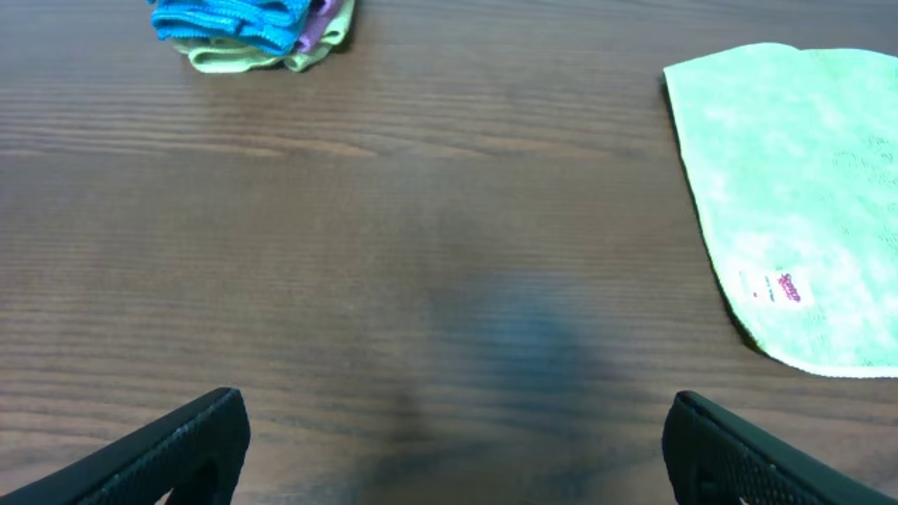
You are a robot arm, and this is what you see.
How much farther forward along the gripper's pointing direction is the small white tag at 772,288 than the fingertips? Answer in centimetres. ~14.2 cm
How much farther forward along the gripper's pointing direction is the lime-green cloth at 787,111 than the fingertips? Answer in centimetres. ~28.3 cm
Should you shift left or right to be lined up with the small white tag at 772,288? right
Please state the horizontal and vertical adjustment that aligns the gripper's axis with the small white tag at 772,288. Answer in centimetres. right: 17.5 cm, down: 5.3 cm
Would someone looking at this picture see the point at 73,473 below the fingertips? yes
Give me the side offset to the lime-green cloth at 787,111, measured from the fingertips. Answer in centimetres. right: 25.4 cm
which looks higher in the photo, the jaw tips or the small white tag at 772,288 the small white tag at 772,288
